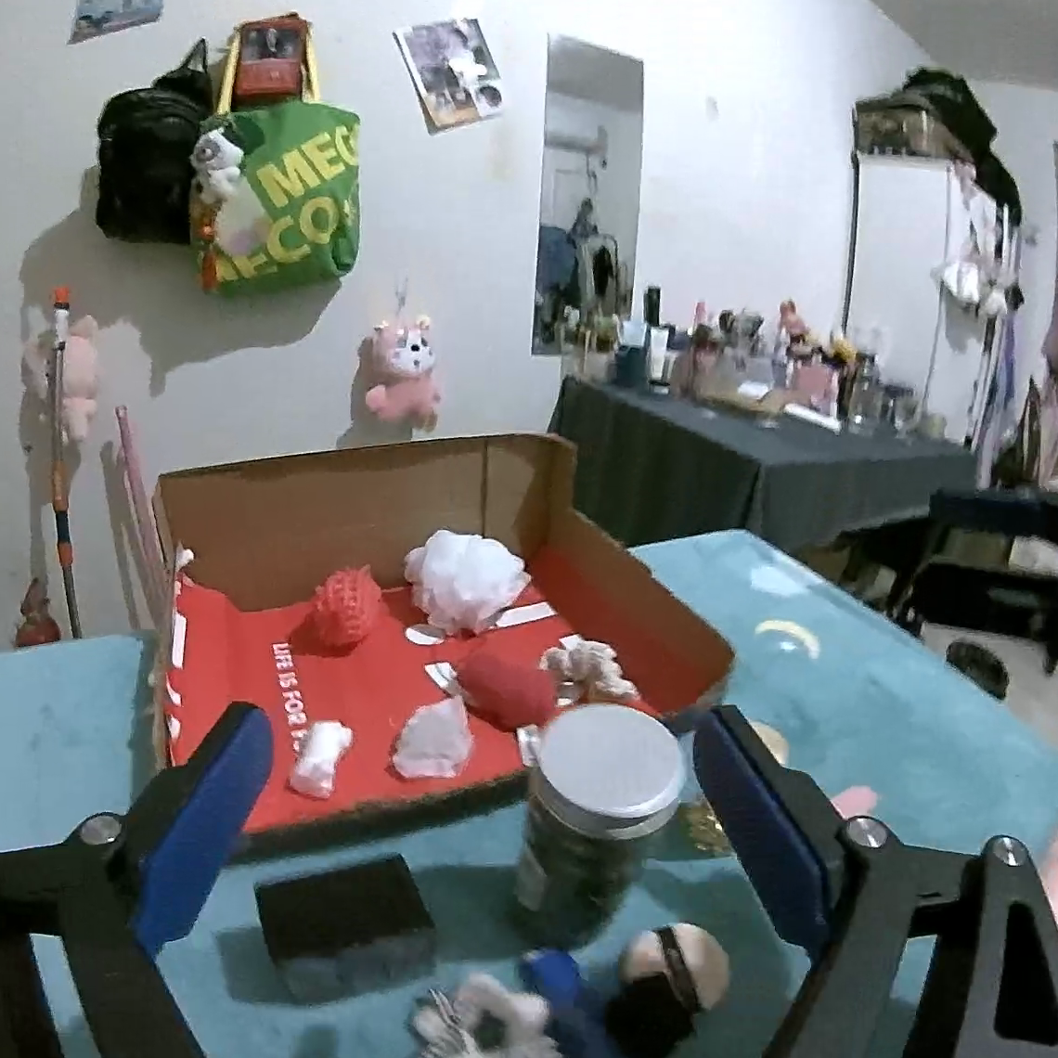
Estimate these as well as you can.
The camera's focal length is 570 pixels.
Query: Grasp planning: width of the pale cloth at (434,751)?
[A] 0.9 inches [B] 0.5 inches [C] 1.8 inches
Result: [C] 1.8 inches
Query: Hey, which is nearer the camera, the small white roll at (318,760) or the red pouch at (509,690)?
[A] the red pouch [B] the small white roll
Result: [B] the small white roll
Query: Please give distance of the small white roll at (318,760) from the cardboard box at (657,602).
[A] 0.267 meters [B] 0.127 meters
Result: [A] 0.267 meters
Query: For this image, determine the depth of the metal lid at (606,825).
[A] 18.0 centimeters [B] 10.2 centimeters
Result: [A] 18.0 centimeters
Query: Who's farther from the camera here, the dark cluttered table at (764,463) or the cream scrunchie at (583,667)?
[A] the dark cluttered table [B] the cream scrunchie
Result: [A] the dark cluttered table
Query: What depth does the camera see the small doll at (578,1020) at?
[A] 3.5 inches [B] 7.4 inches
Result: [B] 7.4 inches
